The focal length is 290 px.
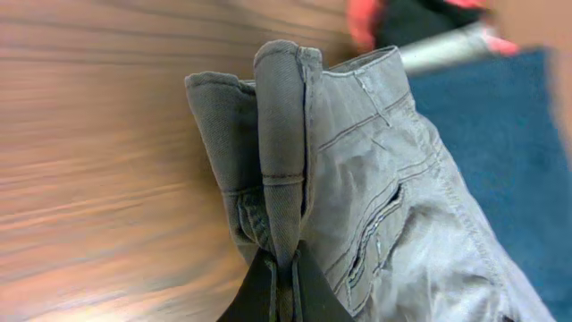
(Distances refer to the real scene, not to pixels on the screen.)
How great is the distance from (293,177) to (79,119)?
20.3cm

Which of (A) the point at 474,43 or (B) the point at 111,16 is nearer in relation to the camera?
(B) the point at 111,16

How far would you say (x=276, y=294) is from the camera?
6.5cm

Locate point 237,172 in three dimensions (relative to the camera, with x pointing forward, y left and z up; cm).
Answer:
(9.7, 1.5, -0.4)

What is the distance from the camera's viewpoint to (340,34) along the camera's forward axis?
333 mm

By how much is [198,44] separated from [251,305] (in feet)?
0.836

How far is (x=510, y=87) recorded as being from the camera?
303 mm

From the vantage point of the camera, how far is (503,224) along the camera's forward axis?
12.15 inches

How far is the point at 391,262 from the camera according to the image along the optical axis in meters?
0.274

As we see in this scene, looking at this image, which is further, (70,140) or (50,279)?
(70,140)

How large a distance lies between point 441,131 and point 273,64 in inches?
11.10

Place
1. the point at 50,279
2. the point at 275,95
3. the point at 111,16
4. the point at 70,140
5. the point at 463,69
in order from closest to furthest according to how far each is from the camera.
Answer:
the point at 275,95 → the point at 50,279 → the point at 70,140 → the point at 111,16 → the point at 463,69

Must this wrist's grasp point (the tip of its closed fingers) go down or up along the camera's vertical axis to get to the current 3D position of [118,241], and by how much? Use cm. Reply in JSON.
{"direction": "down", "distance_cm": 2.5}

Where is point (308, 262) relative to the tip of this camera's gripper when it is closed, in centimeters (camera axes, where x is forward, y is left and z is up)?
(-1.7, -0.7, 0.7)

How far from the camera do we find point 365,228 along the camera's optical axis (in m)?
0.257

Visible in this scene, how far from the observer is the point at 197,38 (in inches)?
10.44

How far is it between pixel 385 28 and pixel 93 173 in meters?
0.301

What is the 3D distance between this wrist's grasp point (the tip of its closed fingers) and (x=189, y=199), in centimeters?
15.9

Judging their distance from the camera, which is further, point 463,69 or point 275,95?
point 463,69

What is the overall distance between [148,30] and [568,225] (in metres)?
0.459

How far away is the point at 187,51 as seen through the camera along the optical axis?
0.259m

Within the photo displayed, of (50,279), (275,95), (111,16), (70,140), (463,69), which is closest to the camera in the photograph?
(275,95)

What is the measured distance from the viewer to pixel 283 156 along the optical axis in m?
0.089

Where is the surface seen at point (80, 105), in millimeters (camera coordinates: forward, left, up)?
(218, 154, 41)

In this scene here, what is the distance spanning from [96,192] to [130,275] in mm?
65

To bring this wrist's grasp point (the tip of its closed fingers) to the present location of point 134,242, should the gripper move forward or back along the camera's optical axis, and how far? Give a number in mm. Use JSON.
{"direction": "forward", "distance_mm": 118}

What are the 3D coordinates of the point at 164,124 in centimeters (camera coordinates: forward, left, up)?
(23.9, 9.8, 2.9)
